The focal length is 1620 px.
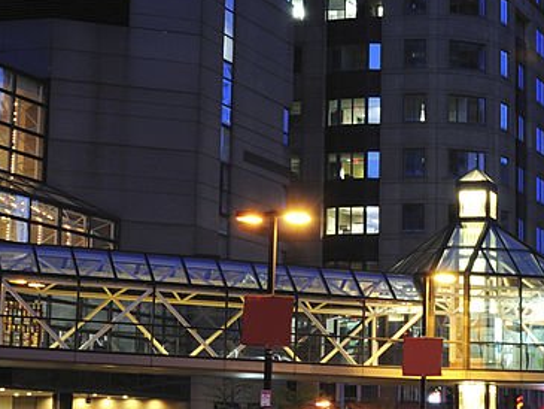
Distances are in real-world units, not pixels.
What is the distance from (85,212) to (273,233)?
80.6 feet

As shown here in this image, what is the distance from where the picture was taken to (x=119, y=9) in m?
80.0

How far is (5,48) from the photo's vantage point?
263 feet

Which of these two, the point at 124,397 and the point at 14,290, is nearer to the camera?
the point at 14,290

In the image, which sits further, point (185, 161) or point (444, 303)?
point (185, 161)

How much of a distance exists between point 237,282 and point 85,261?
19.8ft

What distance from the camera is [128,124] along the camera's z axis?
260ft

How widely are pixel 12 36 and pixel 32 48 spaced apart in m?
1.40

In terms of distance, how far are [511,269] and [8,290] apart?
2088cm

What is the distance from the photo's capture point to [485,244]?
66899mm

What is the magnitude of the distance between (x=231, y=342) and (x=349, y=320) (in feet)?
18.0

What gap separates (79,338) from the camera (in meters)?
61.6

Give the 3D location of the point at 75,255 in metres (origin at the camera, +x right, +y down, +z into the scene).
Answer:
(-7.04, 1.83, 59.09)

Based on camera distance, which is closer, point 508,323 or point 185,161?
point 508,323

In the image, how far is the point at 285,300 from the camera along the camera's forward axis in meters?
50.1

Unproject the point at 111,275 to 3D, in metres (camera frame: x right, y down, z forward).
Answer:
(-5.78, 2.54, 59.27)

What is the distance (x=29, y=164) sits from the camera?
78.1 meters

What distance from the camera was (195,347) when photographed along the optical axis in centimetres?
6689

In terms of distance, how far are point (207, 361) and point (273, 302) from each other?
10085 mm

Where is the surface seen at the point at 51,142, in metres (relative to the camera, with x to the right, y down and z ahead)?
(-10.55, -3.00, 78.71)

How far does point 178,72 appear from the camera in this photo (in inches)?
3149
